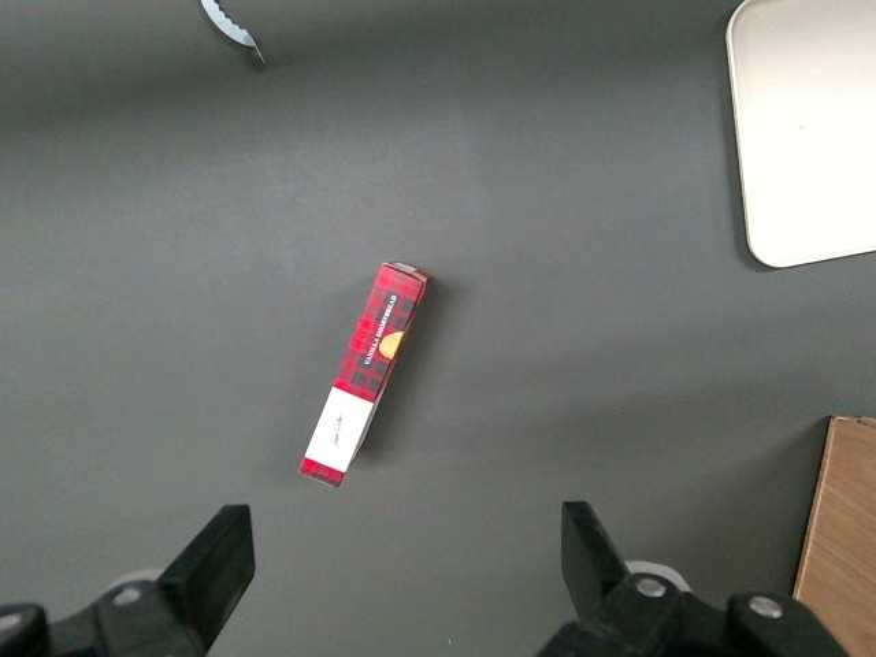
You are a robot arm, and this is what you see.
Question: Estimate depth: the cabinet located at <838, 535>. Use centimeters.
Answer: The camera is 53.4 cm from the cabinet located at <838, 535>.

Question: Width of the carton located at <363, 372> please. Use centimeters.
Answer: roughly 4.3 cm

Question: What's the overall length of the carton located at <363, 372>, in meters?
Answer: My estimate is 0.218 m.

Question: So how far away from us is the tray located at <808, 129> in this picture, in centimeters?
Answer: Somewhere near 51.6 cm.

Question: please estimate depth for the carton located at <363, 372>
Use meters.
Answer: It's about 0.477 m away.

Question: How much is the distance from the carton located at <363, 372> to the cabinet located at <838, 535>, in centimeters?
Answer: Approximately 50.4 cm.

